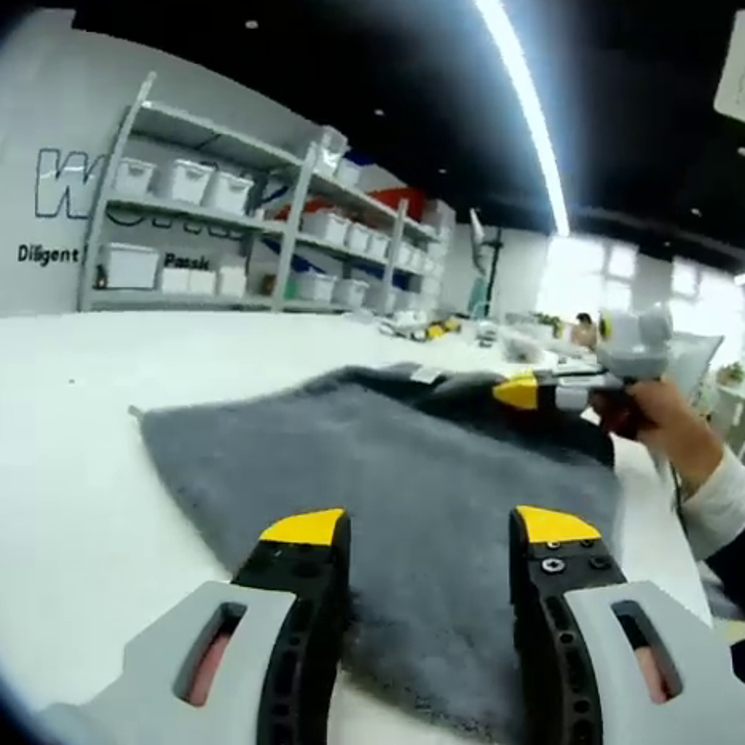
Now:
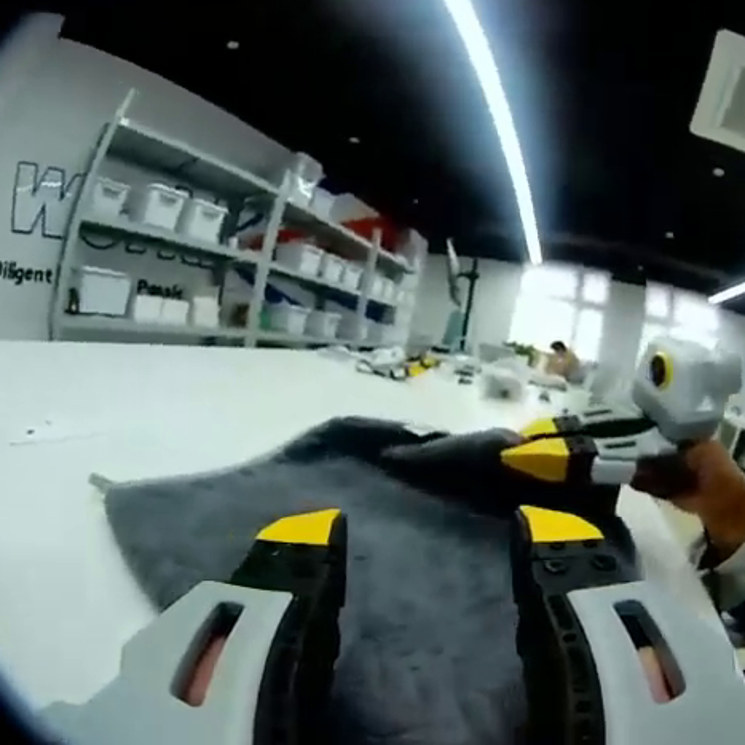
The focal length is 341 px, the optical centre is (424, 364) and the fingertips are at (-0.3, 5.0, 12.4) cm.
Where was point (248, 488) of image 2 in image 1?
[270, 416]
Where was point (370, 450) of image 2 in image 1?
[382, 388]
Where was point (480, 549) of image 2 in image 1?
[477, 476]
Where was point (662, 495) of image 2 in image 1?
[633, 434]
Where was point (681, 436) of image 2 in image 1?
[624, 373]
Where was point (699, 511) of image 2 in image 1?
[663, 447]
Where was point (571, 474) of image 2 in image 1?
[541, 402]
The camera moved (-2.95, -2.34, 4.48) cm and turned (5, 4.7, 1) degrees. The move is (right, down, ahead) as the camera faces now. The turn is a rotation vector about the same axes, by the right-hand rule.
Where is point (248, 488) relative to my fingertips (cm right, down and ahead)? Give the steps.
In image 1: (270, 416)
Lens distortion: too large to triangulate
Estimated depth ≈ 23.3 cm
Right of the camera ≈ -14.1 cm
Down from the camera ≈ 10.0 cm
Offset = (right, down, depth) - fingertips = (-14.1, 10.0, 23.3) - (-0.3, 5.0, 12.4) = (-13.8, 5.0, 10.9) cm
Would closing now pinch that exact spot? no
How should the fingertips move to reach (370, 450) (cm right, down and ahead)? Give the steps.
In image 1: (382, 388)
Lens distortion: too large to triangulate
Estimated depth ≈ 31.8 cm
Right of the camera ≈ -5.2 cm
Down from the camera ≈ 8.3 cm
Offset = (right, down, depth) - fingertips = (-5.2, 8.3, 31.8) - (-0.3, 5.0, 12.4) = (-4.9, 3.3, 19.4) cm
Would closing now pinch that exact spot? no
